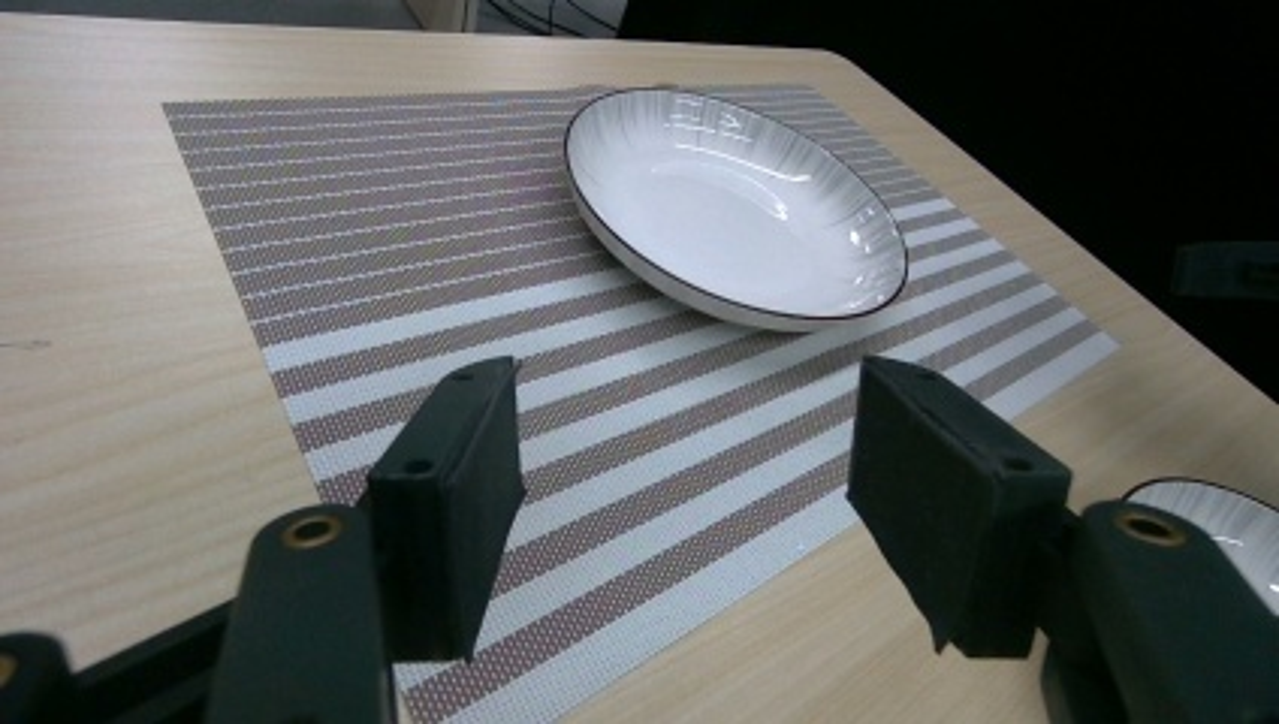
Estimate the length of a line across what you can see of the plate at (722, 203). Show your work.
Real size ≈ 17.7 cm
Opposite edges: (567, 130), (896, 295)
Size in the image = √((896 - 567)² + (295 - 130)²) = 368 px
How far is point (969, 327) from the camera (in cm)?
37.2
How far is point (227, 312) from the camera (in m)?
0.229
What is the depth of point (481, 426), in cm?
8.2
